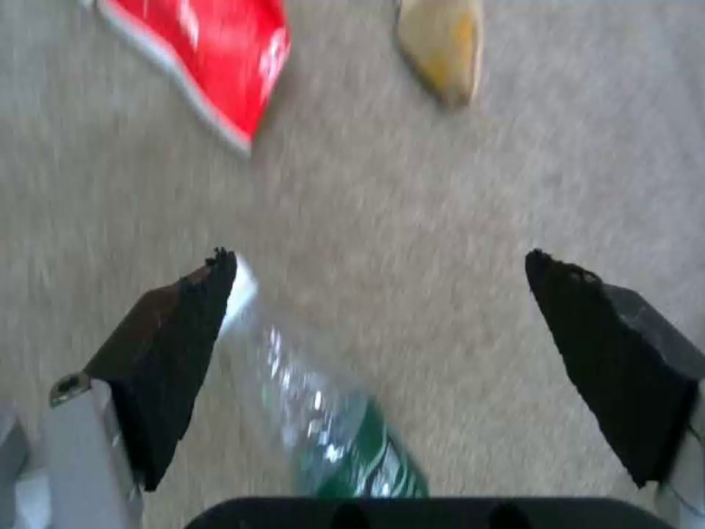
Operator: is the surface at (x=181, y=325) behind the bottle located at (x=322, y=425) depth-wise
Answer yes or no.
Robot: no
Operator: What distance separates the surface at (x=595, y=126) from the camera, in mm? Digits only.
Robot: 366
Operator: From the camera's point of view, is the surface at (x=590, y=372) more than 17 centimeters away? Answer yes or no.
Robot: no
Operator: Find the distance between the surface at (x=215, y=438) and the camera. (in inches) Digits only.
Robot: 7.7
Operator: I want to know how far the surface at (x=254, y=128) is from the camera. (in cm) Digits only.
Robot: 22.0
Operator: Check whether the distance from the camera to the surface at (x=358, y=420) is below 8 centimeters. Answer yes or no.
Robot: no
